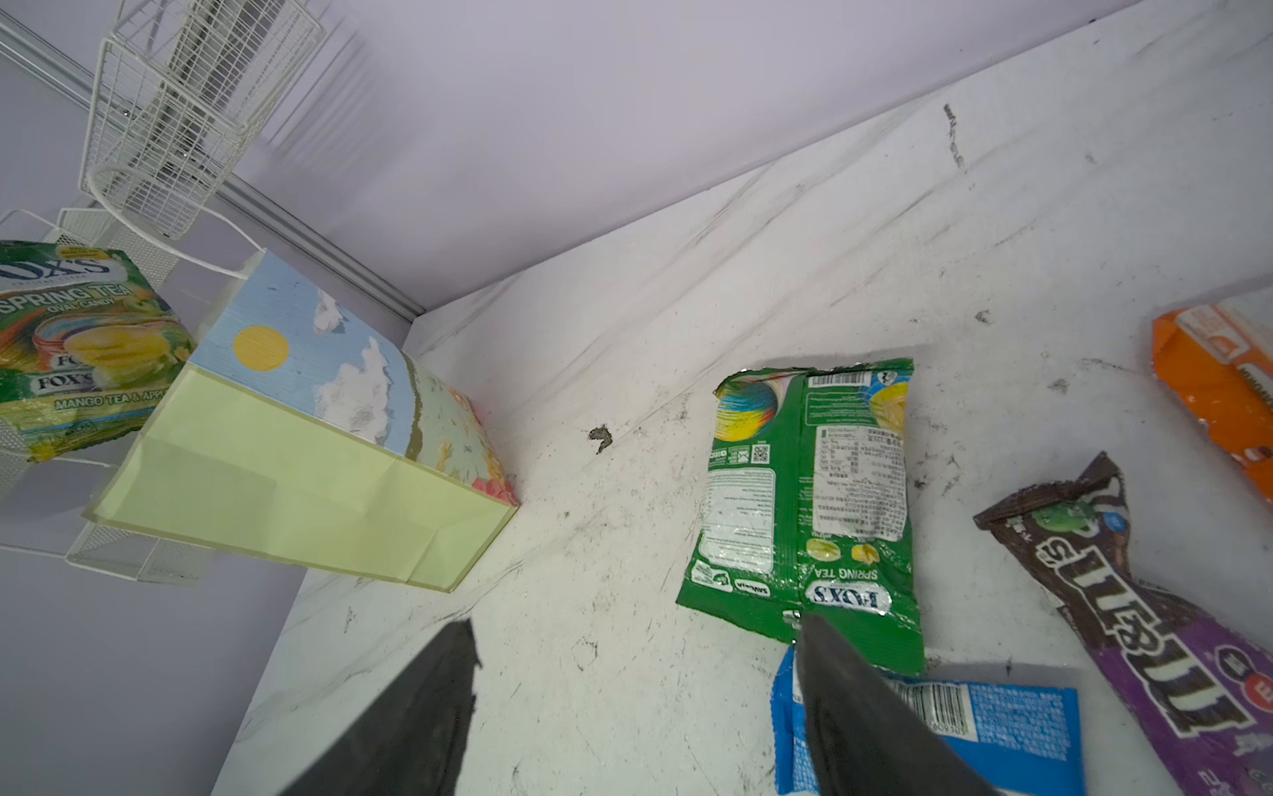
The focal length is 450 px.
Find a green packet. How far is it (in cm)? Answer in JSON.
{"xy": [806, 518], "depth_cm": 26.0}
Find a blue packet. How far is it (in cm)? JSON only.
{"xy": [1010, 728], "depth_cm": 18.7}
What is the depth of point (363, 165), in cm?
60.9
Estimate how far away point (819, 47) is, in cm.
39.4
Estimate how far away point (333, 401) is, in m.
0.34
